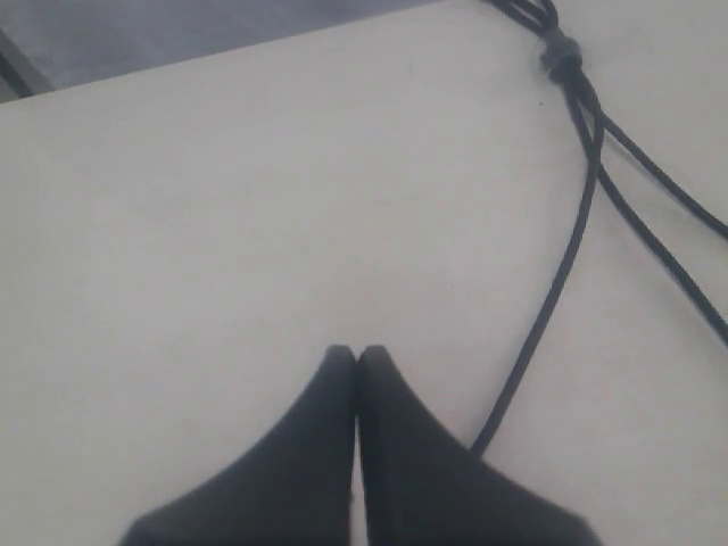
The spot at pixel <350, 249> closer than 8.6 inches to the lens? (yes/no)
No.
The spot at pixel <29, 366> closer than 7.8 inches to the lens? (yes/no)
No.
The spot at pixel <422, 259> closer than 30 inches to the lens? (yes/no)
Yes.
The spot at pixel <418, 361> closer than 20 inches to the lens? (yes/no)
Yes.
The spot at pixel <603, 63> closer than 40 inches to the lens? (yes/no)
Yes.
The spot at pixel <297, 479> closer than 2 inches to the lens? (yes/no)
No.
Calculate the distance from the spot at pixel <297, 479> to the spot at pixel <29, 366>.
16.6 inches.
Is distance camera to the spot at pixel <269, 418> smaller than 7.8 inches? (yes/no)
No.
